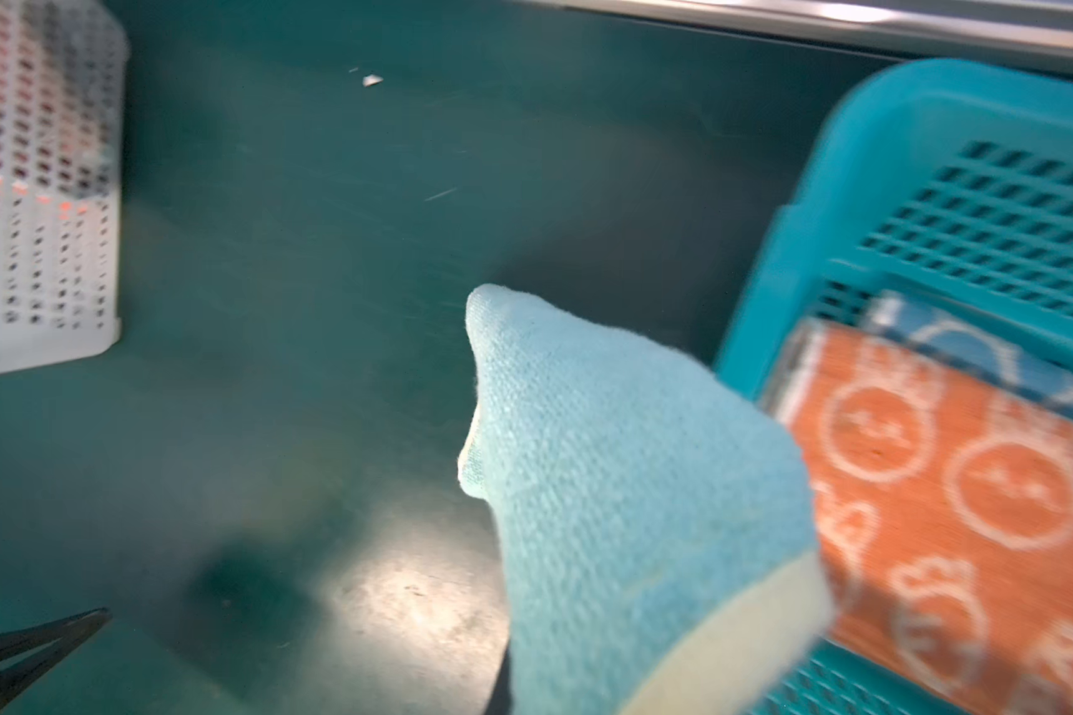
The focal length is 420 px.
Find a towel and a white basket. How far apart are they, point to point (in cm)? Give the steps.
Towel: at (980, 508), depth ≈ 19.3 cm
White basket: at (48, 71), depth ≈ 29.9 cm
Gap in the image plane ≈ 60.9 cm
Depth gap = 29.9 - 19.3 = 10.6 cm
Distance = √(gap in the image plane² + depth gap²) = √(60.9² + 10.6²) = 61.8 cm
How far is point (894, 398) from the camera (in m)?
0.202
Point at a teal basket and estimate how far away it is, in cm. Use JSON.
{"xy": [968, 196], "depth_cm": 17.0}
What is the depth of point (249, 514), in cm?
32.0
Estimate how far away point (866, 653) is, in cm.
20.7
